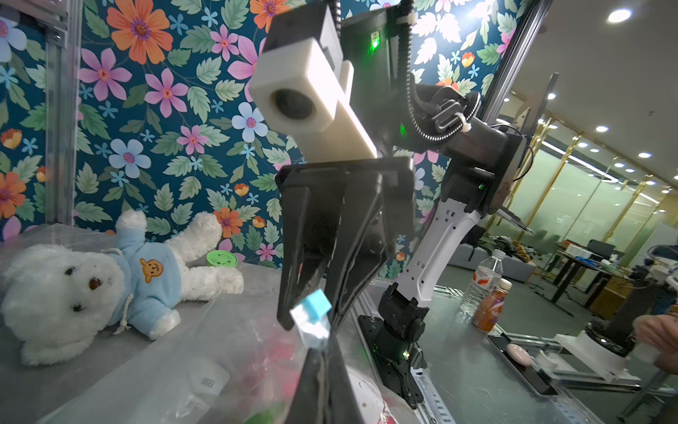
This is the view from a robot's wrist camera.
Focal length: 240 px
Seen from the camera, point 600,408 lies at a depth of sixty-one centimetres.
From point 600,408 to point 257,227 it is one hundred two centimetres.
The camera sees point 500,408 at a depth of fifty centimetres.
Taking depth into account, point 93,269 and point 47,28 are forty-six centimetres apart.
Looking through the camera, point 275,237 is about seventy-three centimetres away.
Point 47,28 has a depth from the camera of forty-four centimetres.
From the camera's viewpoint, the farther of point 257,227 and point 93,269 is point 257,227.
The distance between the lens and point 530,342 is seventy-five centimetres.
